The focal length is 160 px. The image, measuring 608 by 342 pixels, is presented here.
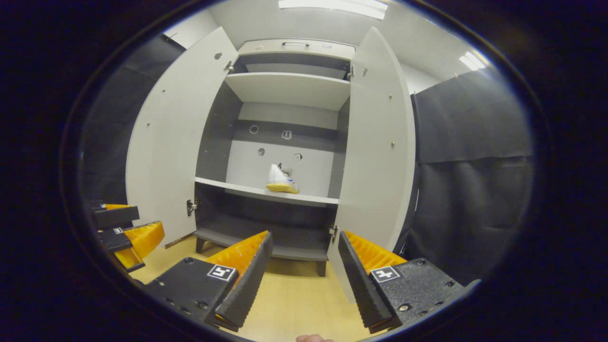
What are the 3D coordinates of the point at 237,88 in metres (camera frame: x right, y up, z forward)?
(-0.284, 0.417, 0.502)

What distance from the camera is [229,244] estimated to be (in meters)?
0.36

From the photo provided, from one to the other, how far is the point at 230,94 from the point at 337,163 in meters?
0.56

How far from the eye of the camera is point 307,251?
0.41m

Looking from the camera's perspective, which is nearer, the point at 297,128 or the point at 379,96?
the point at 379,96

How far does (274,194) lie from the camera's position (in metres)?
0.41

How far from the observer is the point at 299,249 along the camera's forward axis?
0.41 m

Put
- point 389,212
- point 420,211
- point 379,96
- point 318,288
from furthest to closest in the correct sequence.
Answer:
point 420,211 > point 318,288 > point 379,96 > point 389,212

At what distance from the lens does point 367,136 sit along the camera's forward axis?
11.11 inches

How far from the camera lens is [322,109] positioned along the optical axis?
0.68 m

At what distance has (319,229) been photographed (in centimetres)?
59.4

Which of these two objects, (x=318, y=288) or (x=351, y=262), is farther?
(x=318, y=288)

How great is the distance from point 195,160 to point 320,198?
40.5cm

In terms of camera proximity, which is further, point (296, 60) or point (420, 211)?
point (420, 211)

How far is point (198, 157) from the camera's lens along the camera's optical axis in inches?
16.03

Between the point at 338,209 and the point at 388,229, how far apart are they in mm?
221

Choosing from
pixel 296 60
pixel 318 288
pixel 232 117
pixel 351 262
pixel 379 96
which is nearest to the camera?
pixel 351 262

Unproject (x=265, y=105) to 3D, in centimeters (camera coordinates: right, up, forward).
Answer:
(-19.3, 39.4, 66.8)

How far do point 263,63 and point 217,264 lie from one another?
78.2 centimetres

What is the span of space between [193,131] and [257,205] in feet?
1.43

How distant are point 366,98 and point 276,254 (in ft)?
1.67

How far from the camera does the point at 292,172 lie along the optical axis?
677mm

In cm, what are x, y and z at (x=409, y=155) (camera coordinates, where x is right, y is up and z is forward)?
(12.7, 2.7, 15.2)
